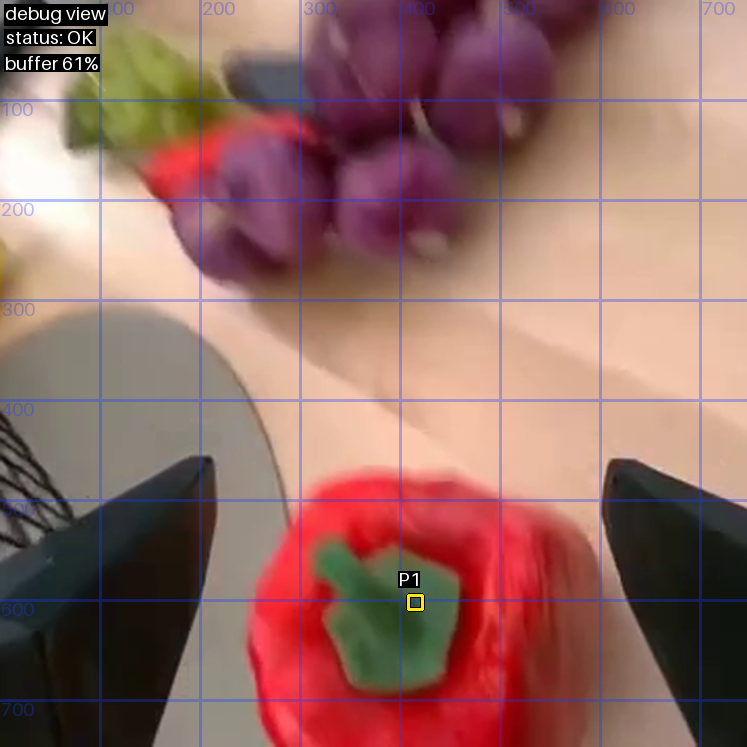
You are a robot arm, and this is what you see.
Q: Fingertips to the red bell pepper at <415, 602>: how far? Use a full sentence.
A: The Euclidean distance from the gripper fingertips to the red bell pepper at <415, 602> is 3.9 centimetres.
